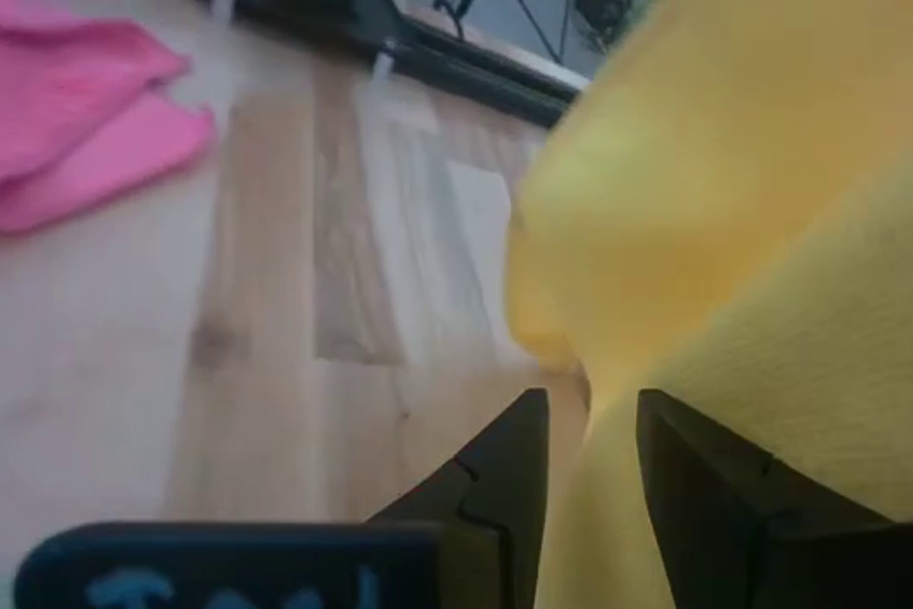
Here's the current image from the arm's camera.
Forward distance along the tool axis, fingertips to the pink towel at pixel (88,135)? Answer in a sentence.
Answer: The axial distance from the jaws to the pink towel at pixel (88,135) is 5.9 inches.
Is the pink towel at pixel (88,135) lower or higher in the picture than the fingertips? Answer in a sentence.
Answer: In the picture, the pink towel at pixel (88,135) appears higher than the fingertips.
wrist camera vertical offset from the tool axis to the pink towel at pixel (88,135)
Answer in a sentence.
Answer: For the arm to point straight at the pink towel at pixel (88,135), its up/down shift in the gripper's own frame is 1.7 inches up.
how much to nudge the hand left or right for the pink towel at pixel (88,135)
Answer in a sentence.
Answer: The left-right offset of the pink towel at pixel (88,135) with respect to the end effector is 8.0 inches to the left.
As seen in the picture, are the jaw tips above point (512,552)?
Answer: Yes.
